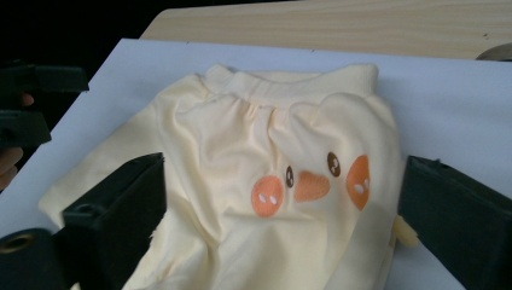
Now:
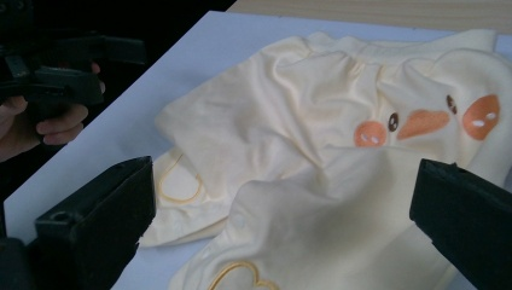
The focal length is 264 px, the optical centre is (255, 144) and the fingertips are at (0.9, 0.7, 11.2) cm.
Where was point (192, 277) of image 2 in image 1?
out of view
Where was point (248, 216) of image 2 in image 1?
out of view
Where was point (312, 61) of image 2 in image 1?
[203, 108]
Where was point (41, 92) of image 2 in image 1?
out of view
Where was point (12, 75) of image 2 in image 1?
out of view
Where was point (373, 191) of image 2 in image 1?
[262, 280]
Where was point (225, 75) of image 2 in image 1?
[121, 131]
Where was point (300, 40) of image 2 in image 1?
[196, 79]
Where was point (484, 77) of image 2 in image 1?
[359, 133]
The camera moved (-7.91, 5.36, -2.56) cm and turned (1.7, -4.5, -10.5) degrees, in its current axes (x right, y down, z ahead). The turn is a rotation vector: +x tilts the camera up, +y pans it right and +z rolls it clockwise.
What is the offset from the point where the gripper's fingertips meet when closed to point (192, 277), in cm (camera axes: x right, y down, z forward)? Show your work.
Match in image 1: out of view, so can't triangulate
Estimated depth ≈ 18.5 cm
Right of the camera = (x - centre x) * depth / focal length = (192 - 255) * 18.5 / 264 = -4.4 cm
Down from the camera = (y - centre y) * depth / focal length = (277 - 144) * 18.5 / 264 = 9.3 cm
Offset = (right, down, depth) - fingertips = (-4.4, 9.3, 18.5) - (0.9, 0.7, 11.2) = (-5.3, 8.6, 7.3) cm
Would closing now pinch that exact spot? no
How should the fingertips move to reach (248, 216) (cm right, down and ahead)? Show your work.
Match in image 1: out of view, so can't triangulate
Estimated depth ≈ 17.1 cm
Right of the camera = (x - centre x) * depth / focal length = (248 - 255) * 17.1 / 264 = -0.5 cm
Down from the camera = (y - centre y) * depth / focal length = (216 - 144) * 17.1 / 264 = 4.7 cm
Offset = (right, down, depth) - fingertips = (-0.5, 4.7, 17.1) - (0.9, 0.7, 11.2) = (-1.4, 4.0, 5.9) cm
Would closing now pinch that exact spot? no
